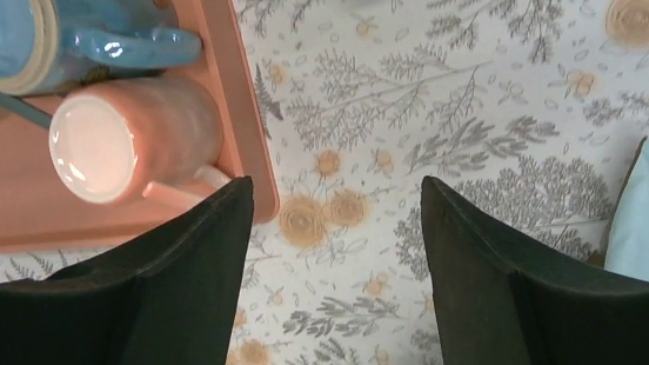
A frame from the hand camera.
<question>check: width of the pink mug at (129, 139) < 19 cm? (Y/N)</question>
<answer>Y</answer>
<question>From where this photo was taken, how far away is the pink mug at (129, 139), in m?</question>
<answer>Approx. 0.287 m</answer>
